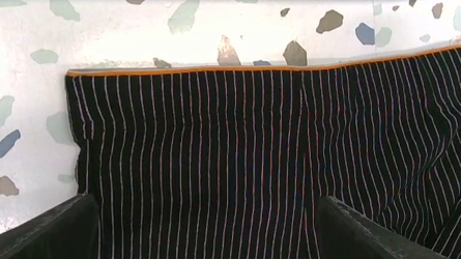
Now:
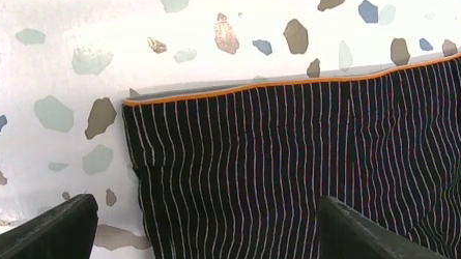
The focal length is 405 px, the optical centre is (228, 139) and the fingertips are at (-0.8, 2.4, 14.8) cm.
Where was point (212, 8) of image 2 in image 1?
[215, 30]
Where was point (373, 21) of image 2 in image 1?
[370, 43]
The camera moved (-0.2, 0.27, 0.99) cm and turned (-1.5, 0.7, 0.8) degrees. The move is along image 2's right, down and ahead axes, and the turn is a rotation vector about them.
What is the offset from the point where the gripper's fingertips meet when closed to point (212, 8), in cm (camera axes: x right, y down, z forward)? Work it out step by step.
Match in image 1: (215, 30)
Lens distortion: small
Without the rotation = (215, 30) rotated by (1.5, -0.7, -0.8) degrees = (208, 19)
Disparity in y = 19 − 8 = 11 px
Pixels from centre = 19 − 139 = -120 px
Depth = (focal length × move down − pixels from centre × move ahead) / disparity = (405 × 0.27 − (-120) × 0.99) / 11 = (109.35 − (-118.8)) / 11 = 228.15 / 11 = 20.7 cm
Right of the camera = (x − centre x) × depth / focal length = (212 − 228) × 20.7 / 405 = -0.8 cm
Down from the camera = (y − centre y) × depth / focal length = (8 − 139) × 20.7 / 405 = -6.7 cm
Offset = (right, down, depth) − fingertips = (-0.8, -6.7, 20.7) − (-0.8, 2.4, 14.8) = (0.0, -9.1, 5.9) cm
Would closing now pinch that exact spot? no
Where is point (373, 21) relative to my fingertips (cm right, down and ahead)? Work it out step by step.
Match in image 1: (370, 43)
Lens distortion: small
Without the rotation = (370, 43) rotated by (1.5, -0.7, -0.8) degrees = (364, 30)
Disparity in x = 364 − 373 = -9 px, too small to triangulate
Depth by eye ≈ 23.3 cm
Right of the camera = (x − centre x) × depth / focal length = (373 − 228) × 23.3 / 405 = 8.3 cm
Down from the camera = (y − centre y) × depth / focal length = (21 − 139) × 23.3 / 405 = -6.8 cm
Offset = (right, down, depth) − fingertips = (8.3, -6.8, 23.3) − (-0.8, 2.4, 14.8) = (9.1, -9.2, 8.5) cm
Would closing now pinch that exact spot? no
